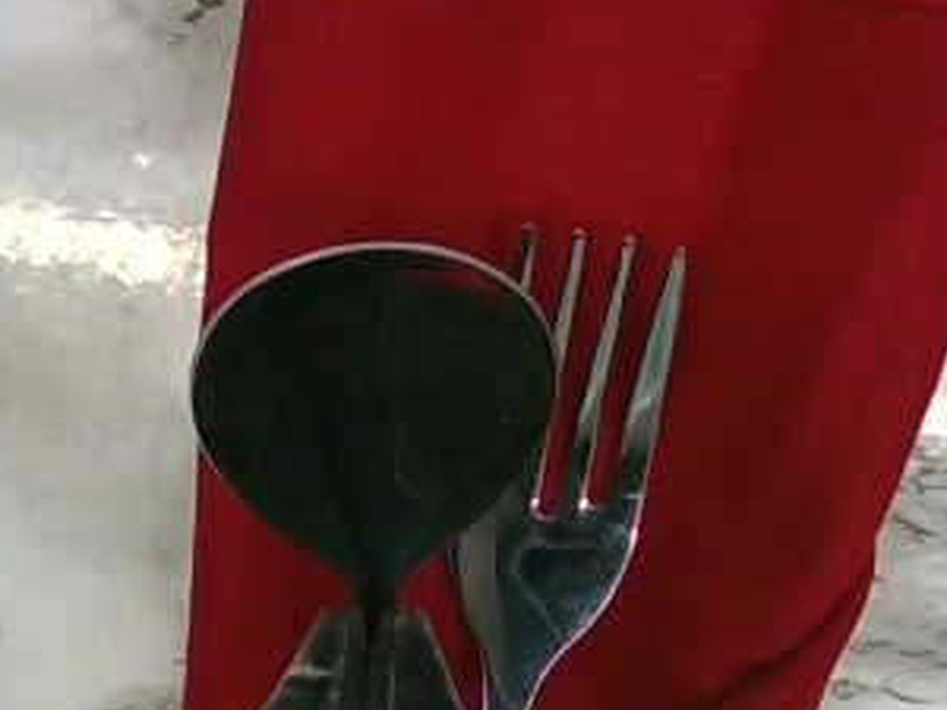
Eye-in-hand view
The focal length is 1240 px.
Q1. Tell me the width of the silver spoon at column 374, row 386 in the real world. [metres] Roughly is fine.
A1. 0.04

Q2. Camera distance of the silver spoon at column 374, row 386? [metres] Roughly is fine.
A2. 0.13

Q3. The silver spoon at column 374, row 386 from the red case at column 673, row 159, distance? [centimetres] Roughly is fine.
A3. 4

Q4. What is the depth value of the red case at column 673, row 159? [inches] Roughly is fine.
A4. 5

